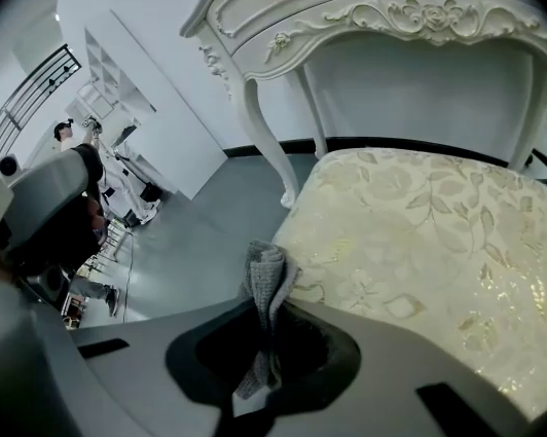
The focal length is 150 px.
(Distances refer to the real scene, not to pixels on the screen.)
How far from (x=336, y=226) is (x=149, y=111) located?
79.34 inches

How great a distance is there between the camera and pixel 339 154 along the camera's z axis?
171 mm

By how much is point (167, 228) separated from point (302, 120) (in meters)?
1.486

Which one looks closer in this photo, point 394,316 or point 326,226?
point 394,316

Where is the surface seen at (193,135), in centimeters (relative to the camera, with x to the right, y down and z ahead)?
(-71.5, -75.4, 121.3)

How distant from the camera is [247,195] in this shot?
101.9cm

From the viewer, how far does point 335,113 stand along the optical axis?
643 millimetres

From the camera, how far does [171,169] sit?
1160 millimetres

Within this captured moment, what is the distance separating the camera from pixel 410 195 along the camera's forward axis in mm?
102

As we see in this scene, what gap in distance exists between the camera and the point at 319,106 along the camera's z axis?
0.656 meters

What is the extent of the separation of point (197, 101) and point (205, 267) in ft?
4.185

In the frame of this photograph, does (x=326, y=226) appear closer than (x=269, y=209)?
Yes

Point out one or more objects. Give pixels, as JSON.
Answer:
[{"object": "cloth", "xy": [266, 276]}]

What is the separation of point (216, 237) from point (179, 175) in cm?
73.7

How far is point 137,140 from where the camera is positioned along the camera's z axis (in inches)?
35.35

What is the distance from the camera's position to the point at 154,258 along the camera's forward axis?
119.6cm

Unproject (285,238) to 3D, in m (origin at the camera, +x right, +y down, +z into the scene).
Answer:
(0.011, 0.018, 0.141)

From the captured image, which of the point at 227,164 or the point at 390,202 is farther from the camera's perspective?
the point at 227,164
